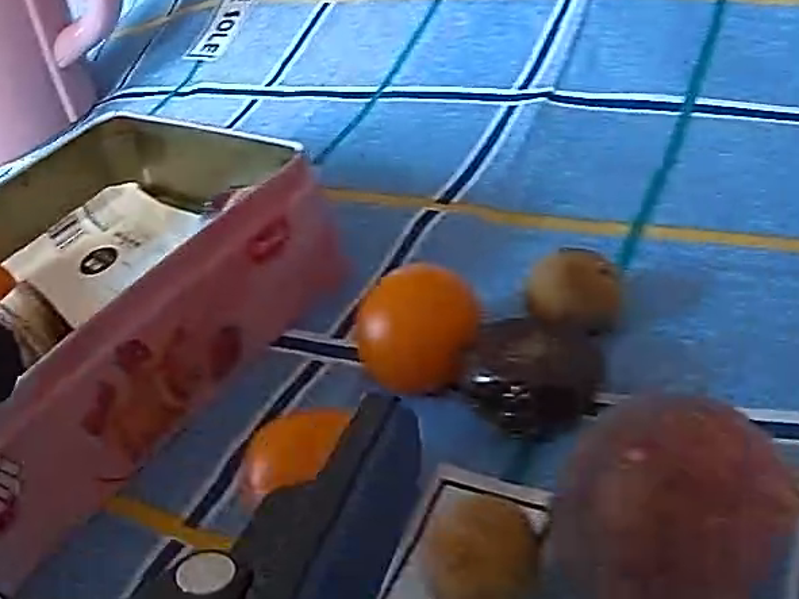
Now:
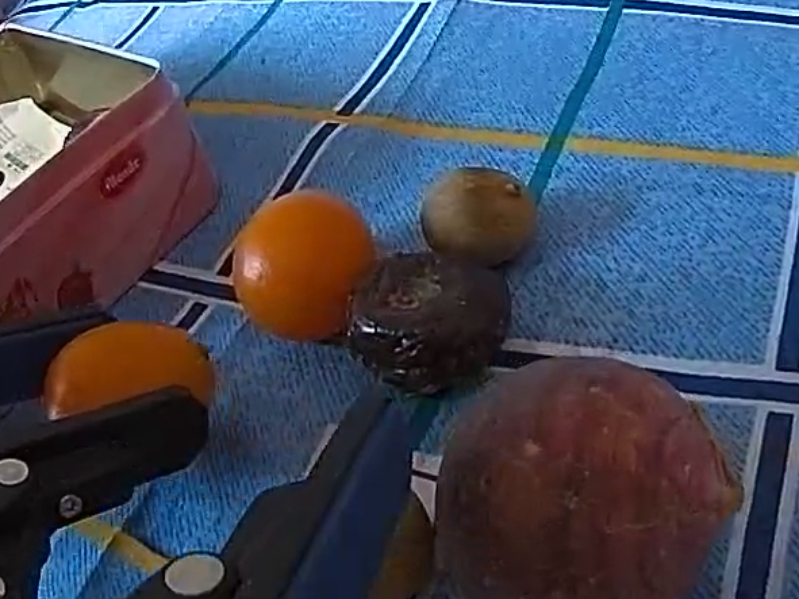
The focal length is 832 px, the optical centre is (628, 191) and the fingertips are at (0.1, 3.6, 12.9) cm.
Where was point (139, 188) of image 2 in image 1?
[285, 255]
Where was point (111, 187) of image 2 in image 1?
[260, 253]
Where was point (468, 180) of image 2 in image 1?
[562, 260]
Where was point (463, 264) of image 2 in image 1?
[561, 329]
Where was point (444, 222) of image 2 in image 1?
[542, 294]
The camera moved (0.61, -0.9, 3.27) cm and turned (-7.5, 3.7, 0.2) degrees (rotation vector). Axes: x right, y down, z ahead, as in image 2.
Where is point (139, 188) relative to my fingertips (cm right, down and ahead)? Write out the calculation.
In image 1: (285, 255)
Lens distortion: too large to triangulate
Estimated depth ≈ 20.9 cm
Right of the camera ≈ -14.0 cm
Down from the camera ≈ -0.1 cm
Offset = (right, down, depth) − fingertips = (-14.0, -0.1, 20.9) − (0.1, 3.6, 12.9) = (-14.1, -3.7, 8.0) cm
Would closing now pinch that exact spot? no
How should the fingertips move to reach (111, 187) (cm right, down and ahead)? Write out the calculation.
In image 1: (260, 253)
Lens distortion: too large to triangulate
Estimated depth ≈ 19.9 cm
Right of the camera ≈ -14.4 cm
Down from the camera ≈ -0.1 cm
Offset = (right, down, depth) − fingertips = (-14.4, -0.1, 19.9) − (0.1, 3.6, 12.9) = (-14.5, -3.7, 7.0) cm
Would closing now pinch that exact spot? no
